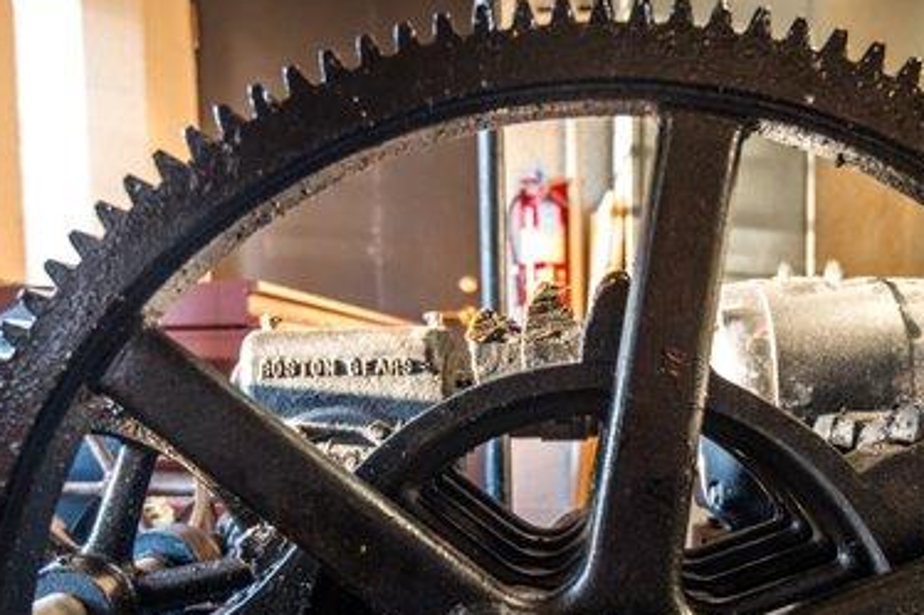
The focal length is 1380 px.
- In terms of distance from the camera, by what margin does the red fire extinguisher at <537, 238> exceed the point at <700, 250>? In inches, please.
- About 146.1in further away.
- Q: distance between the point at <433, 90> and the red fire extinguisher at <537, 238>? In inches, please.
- 147.7in
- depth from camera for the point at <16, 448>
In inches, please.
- I'd say 34.8in.
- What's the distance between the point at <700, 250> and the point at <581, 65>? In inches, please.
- 5.5in or so.
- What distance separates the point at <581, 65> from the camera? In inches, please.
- Maybe 34.5in.
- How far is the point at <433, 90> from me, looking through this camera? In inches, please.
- Somewhere near 34.5in.
